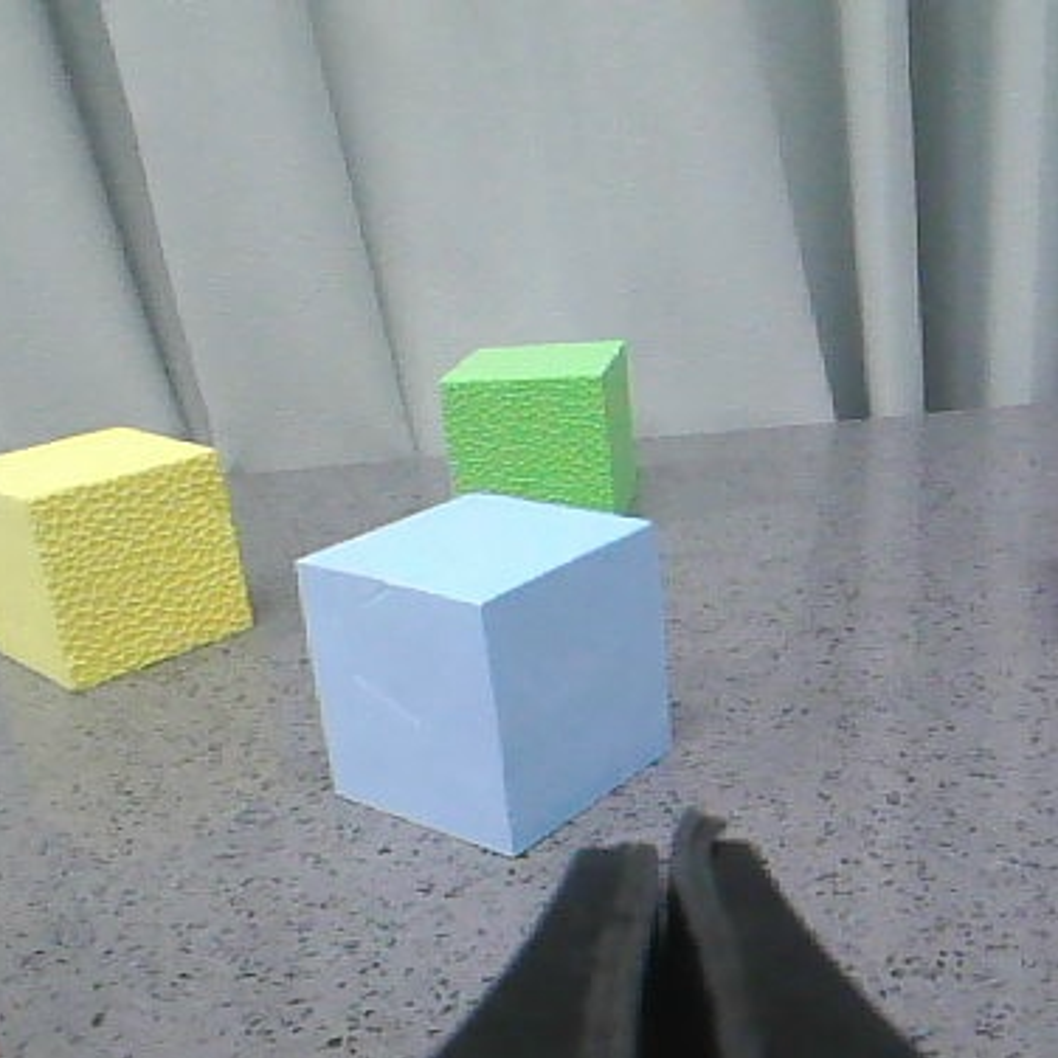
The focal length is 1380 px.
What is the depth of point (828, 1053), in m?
0.082
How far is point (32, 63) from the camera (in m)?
0.568
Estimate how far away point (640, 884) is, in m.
0.111
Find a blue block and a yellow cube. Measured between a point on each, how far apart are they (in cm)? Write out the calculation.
Blue block: pixel (485, 631), depth ≈ 28.3 cm
Yellow cube: pixel (99, 547), depth ≈ 40.4 cm
Gap across the image ≈ 12.9 cm
Depth gap = 40.4 - 28.3 = 12.1 cm
Distance = √(gap across the image² + depth gap²) = √(12.9² + 12.1²) = 17.7 cm
